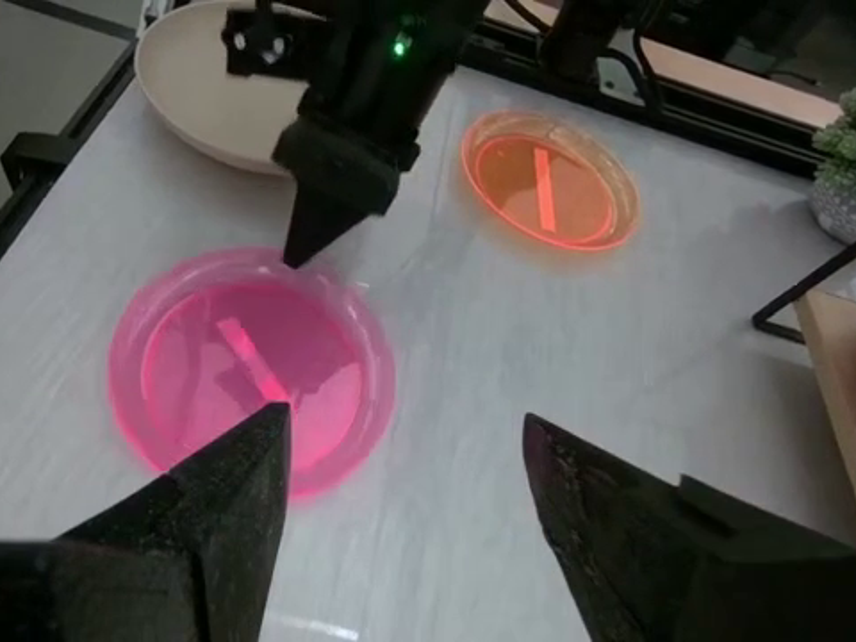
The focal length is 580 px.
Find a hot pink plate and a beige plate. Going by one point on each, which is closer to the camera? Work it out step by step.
Hot pink plate: at (243, 336), depth ≈ 33.4 cm
Beige plate: at (227, 113), depth ≈ 43.6 cm
Compare the depths: 33.4 < 43.6
Closer to the camera: hot pink plate
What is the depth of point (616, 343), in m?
0.399
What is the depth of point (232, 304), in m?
0.344
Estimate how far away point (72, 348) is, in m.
0.309
